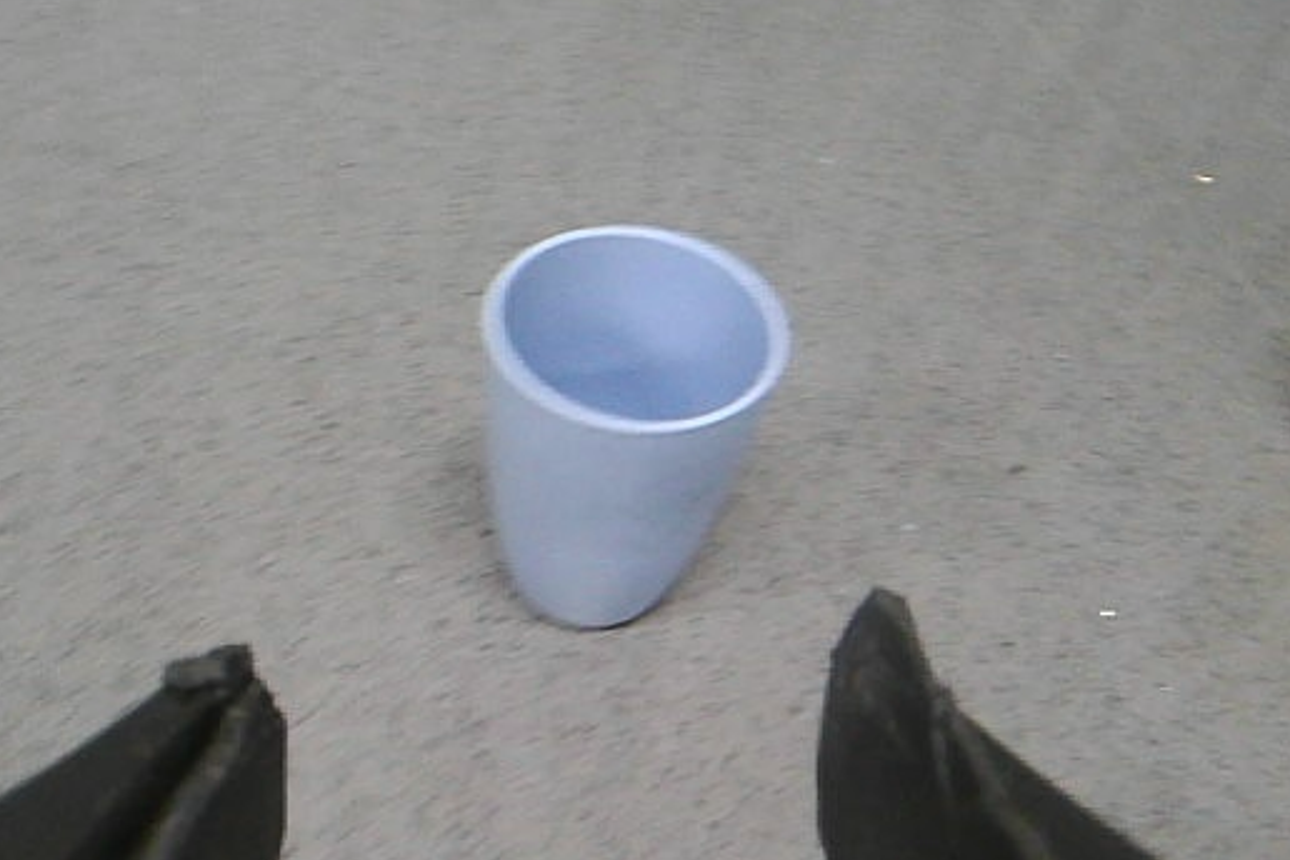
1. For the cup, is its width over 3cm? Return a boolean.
True
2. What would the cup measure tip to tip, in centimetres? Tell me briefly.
11.4cm, roughly.
